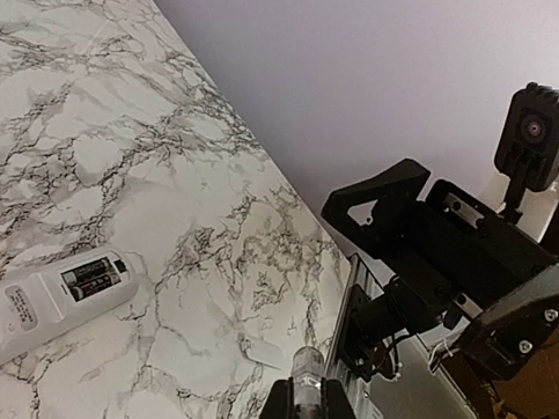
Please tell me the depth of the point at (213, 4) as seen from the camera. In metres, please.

0.702 m

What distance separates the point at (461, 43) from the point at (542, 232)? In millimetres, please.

527 mm

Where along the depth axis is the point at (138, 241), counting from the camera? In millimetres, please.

332 mm

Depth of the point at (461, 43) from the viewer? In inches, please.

23.6 in

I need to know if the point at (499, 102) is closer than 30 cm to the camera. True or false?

false

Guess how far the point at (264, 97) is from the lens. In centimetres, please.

72.6 cm

